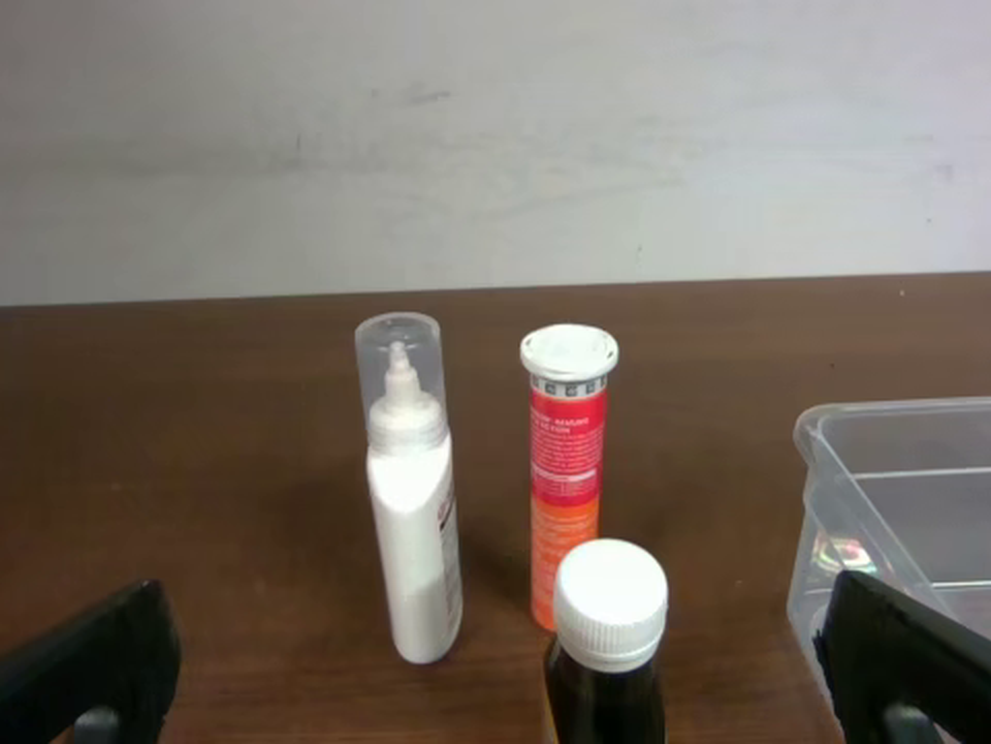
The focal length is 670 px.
> Between the white bottle at (409, 455) and the dark bottle at (612, 587), how far is it (millimeters)? A rough figure will do. Use a full sentence.
From the dark bottle at (612, 587) to the white bottle at (409, 455) it is 96 millimeters.
> Is the white bottle at (409, 455) more than 12 millimeters wide, edge to edge?
Yes.
